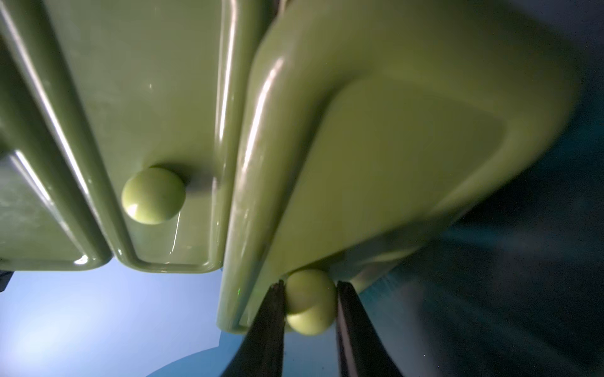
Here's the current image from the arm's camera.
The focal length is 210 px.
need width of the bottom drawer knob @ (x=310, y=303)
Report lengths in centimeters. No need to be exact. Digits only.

2

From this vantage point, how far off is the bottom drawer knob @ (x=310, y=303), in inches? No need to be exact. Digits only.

3

